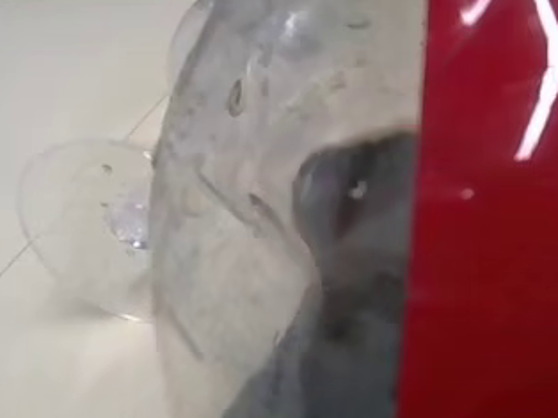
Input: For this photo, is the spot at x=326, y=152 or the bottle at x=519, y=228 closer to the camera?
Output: The bottle at x=519, y=228.
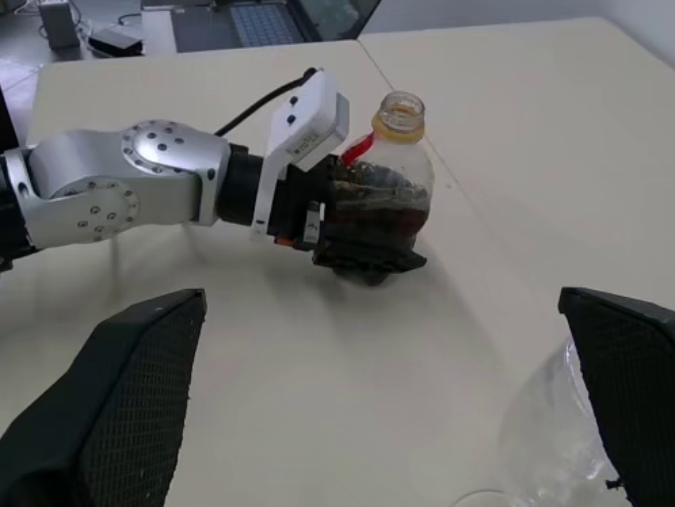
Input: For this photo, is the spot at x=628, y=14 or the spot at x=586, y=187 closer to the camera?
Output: The spot at x=586, y=187.
